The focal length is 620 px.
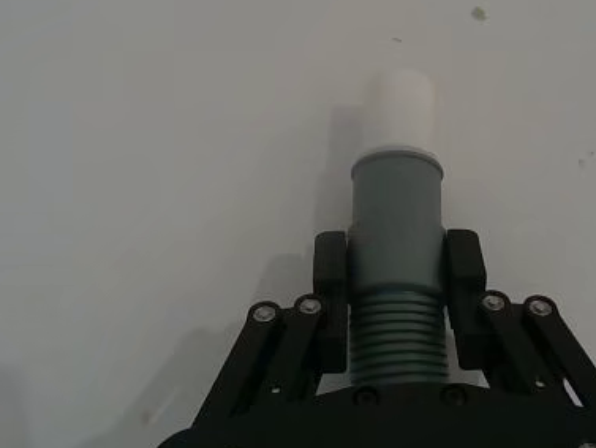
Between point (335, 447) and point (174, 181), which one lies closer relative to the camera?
point (335, 447)

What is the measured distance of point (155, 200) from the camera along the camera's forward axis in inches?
8.03

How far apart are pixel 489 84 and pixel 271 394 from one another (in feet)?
0.41

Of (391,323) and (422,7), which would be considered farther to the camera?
(422,7)

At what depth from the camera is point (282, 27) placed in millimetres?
217

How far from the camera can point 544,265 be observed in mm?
171

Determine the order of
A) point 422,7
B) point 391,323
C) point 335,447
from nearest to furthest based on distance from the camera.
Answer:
point 335,447 < point 391,323 < point 422,7

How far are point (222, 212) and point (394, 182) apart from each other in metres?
0.06

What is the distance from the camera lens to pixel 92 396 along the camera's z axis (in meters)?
0.19

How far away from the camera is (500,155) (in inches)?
7.29

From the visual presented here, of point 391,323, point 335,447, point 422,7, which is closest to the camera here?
point 335,447

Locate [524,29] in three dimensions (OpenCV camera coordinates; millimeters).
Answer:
(78, -67, 204)

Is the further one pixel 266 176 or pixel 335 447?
pixel 266 176

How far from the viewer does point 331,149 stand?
20.0 cm

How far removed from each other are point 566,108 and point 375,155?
73 millimetres

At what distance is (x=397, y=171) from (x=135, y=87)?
4.04 inches

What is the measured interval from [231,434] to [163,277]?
0.09 m

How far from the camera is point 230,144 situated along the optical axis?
0.20 metres

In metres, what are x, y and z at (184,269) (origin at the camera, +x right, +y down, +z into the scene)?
(-0.034, 0.014, 0.196)

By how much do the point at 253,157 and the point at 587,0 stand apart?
132mm

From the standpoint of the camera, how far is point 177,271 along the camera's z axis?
19.6cm

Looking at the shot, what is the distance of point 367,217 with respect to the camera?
16.4cm

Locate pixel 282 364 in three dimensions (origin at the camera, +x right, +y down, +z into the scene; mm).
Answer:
(-3, 30, 137)
